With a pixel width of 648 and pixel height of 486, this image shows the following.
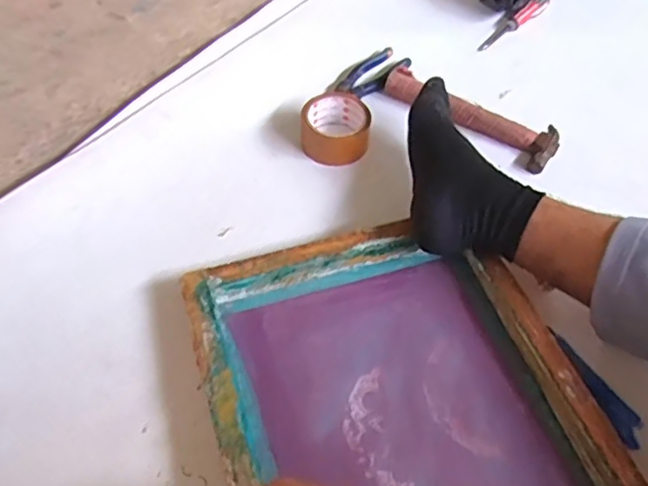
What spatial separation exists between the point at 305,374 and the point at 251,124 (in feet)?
1.266

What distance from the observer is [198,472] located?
56.0 cm

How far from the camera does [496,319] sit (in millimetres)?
663

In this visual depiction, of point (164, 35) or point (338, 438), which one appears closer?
point (338, 438)

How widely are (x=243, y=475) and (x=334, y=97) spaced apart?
50.6 cm

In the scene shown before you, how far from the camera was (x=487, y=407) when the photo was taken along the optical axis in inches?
24.40

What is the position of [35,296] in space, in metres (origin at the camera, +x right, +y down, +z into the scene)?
(-0.327, 0.061, 0.661)

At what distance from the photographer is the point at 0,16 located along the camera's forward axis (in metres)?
1.018

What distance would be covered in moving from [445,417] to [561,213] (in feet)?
0.805

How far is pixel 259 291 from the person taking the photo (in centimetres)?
67.0

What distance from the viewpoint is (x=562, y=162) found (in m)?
0.790

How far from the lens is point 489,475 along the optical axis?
569 mm

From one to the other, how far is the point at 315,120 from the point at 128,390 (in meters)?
0.434

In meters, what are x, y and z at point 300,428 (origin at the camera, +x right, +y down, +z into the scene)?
(-0.023, 0.187, 0.590)

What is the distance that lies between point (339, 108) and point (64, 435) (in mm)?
524

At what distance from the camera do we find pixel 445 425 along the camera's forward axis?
58.7 centimetres

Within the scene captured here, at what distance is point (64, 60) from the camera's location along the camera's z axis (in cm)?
96.6

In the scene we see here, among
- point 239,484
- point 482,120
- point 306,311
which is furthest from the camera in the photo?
point 482,120

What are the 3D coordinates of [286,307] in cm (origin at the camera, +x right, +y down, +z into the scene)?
(-4.3, 7.4, 66.4)

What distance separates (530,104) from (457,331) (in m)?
0.396

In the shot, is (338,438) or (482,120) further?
(482,120)

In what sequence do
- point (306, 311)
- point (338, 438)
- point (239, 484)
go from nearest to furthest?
point (239, 484) → point (338, 438) → point (306, 311)
